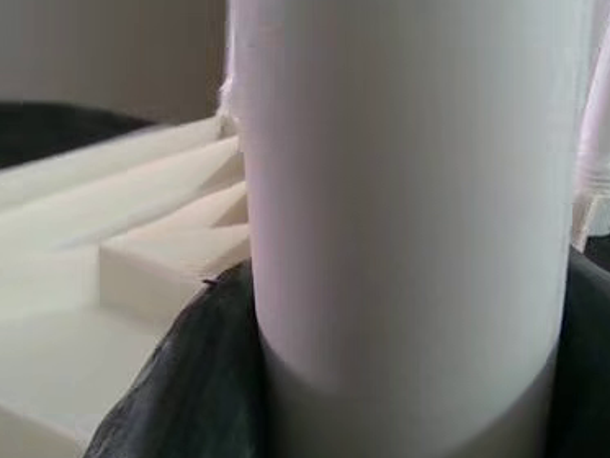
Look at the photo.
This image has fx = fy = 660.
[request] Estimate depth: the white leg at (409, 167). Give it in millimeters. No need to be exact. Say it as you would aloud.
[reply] fifty-nine millimetres
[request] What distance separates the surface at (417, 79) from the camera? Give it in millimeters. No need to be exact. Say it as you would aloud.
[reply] fifty-eight millimetres
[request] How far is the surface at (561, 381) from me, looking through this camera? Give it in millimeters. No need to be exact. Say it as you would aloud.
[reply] sixty-nine millimetres
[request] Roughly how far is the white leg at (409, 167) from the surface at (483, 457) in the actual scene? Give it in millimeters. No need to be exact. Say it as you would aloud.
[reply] thirty-one millimetres
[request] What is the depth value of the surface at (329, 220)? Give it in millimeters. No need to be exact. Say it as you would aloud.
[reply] sixty-three millimetres
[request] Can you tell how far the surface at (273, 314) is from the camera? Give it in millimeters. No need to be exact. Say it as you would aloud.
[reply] seventy millimetres
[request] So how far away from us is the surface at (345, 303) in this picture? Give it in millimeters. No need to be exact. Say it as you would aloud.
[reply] sixty-four millimetres
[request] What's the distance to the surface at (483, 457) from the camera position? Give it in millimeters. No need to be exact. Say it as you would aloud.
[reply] sixty-seven millimetres
